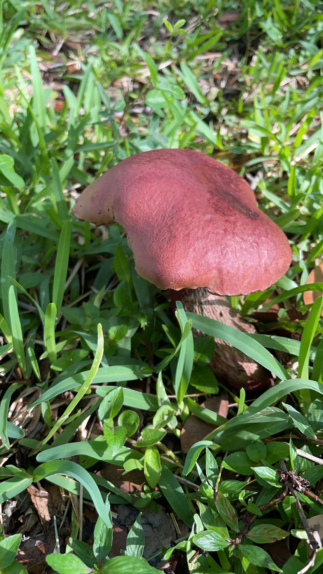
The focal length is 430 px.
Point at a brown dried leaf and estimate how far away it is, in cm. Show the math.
Position in the image: (41, 506)
Endpoints: (32, 484), (46, 532)
Span in pixels = sqrt((46 - 32)**2 + (532 - 484)**2) = 50 px
Physical span ~ 2.5 cm
Depth = focal length * physical span / span in pixels = 430 * 2.5 / 50 = 21.5 cm
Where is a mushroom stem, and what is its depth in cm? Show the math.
Position in the image: (223, 351)
Endpoints: (193, 290), (256, 388)
Span in pixels = sqrt((256 - 193)**2 + (388 - 290)**2) = 117 px
Physical span ~ 6.7 cm
Depth = focal length * physical span / span in pixels = 430 * 6.7 / 117 = 24.6 cm
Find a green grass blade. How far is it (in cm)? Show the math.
Position in the image: (83, 386)
Endpoints: (42, 445), (101, 328)
Span in pixels = sqrt((101 - 42)**2 + (445 - 328)**2) = 131 px
Physical span ~ 6.1 cm
Depth = focal length * physical span / span in pixels = 430 * 6.1 / 131 = 20.0 cm
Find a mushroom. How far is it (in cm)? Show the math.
Position in the image: (192, 233)
Endpoints: (123, 161), (268, 380)
Span in pixels = sqrt((268 - 123)**2 + (380 - 161)**2) = 263 px
Physical span ~ 12.2 cm
Depth = focal length * physical span / span in pixels = 430 * 12.2 / 263 = 19.9 cm
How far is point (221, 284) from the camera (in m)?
0.192
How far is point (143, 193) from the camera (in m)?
0.198
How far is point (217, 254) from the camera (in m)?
0.190
